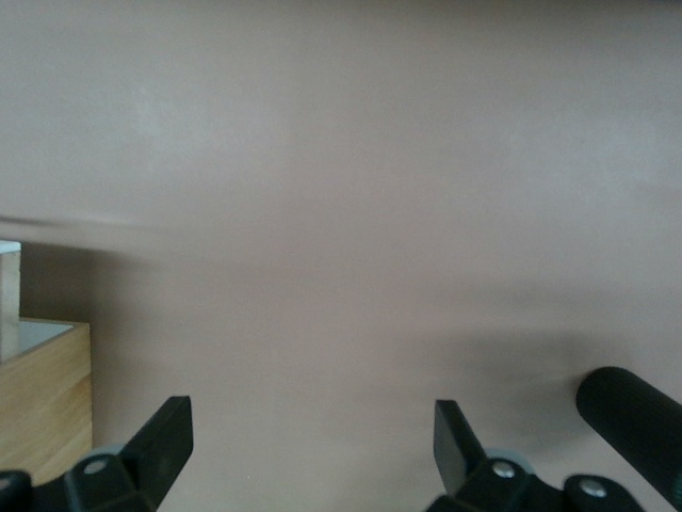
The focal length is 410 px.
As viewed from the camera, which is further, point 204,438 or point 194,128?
point 204,438

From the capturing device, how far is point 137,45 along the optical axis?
51.0 cm

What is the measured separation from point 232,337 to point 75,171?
0.303 m

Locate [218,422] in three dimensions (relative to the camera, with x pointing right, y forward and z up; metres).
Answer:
(-0.182, 0.598, -0.241)

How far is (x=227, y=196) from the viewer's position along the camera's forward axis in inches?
21.29

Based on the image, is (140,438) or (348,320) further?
(348,320)

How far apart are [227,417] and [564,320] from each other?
1.623 ft

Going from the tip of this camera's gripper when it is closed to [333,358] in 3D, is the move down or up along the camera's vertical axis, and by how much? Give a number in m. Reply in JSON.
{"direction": "down", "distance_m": 0.082}

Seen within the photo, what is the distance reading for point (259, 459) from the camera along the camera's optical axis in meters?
0.607

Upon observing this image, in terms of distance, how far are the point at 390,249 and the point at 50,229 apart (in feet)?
1.507

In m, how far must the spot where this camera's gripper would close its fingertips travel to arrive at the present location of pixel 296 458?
0.504

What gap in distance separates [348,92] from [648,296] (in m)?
0.485

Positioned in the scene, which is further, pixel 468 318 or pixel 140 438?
pixel 468 318

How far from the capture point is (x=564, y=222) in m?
0.540

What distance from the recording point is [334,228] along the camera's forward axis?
0.546 m

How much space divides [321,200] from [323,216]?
0.021 m

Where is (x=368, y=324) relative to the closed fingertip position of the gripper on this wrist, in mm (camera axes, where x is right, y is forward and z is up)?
(44, 404, -32)

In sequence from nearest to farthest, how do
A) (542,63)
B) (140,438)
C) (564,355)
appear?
(140,438) → (542,63) → (564,355)

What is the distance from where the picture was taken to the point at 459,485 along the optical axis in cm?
11.3

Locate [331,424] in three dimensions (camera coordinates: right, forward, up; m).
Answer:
(-0.017, 0.595, -0.240)

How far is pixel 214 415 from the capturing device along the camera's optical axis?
1.956 feet

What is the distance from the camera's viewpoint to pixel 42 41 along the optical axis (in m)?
0.512

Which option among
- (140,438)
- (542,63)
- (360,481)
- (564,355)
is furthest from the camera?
(360,481)

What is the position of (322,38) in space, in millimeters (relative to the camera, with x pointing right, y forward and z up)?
(-26, 506, 270)

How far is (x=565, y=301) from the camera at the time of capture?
21.96 inches

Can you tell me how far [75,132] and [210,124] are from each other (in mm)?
178

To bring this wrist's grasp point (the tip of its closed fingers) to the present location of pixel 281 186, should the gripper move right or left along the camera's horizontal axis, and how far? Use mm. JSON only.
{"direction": "left", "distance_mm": 70}
